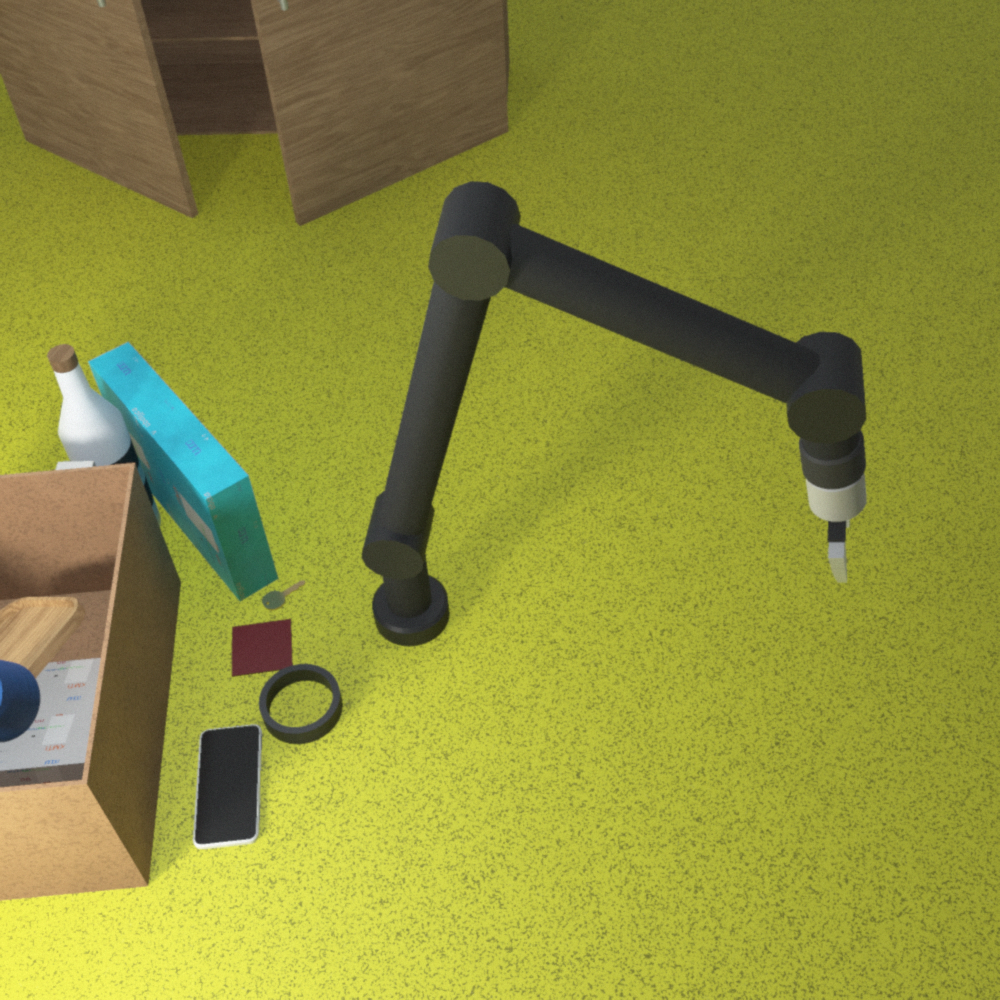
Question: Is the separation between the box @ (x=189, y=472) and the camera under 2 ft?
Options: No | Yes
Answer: No

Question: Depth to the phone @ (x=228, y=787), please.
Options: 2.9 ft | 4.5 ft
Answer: 4.5 ft

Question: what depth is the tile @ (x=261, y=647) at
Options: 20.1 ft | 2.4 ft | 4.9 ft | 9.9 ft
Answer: 4.9 ft

